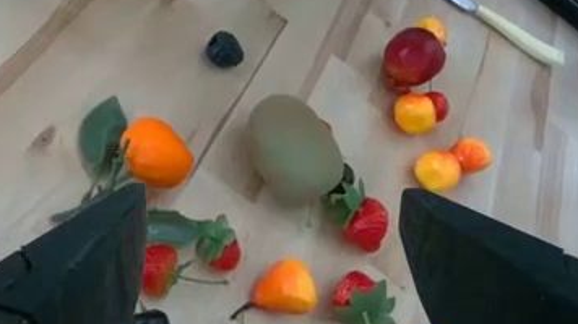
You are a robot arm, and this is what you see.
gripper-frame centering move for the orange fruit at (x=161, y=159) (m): left 0.05, down 0.06
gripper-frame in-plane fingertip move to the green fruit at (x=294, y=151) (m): right 0.03, down 0.07
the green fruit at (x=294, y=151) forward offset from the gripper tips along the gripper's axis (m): 0.20
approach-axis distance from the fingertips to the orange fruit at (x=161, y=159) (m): 0.16
